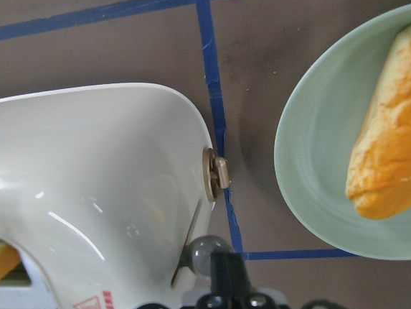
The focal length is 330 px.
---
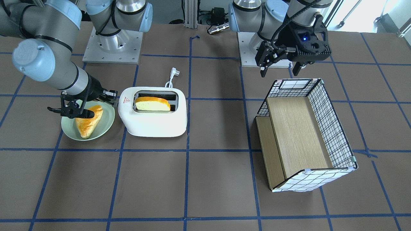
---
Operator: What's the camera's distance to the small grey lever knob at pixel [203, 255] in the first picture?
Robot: approx. 15.9 centimeters
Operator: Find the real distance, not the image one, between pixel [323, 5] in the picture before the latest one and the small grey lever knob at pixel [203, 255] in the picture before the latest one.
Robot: approx. 18.1 centimeters
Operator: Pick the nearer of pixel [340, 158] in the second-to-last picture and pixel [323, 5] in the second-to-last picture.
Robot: pixel [323, 5] in the second-to-last picture
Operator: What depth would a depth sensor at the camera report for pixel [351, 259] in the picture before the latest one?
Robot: approx. 31.5 centimeters
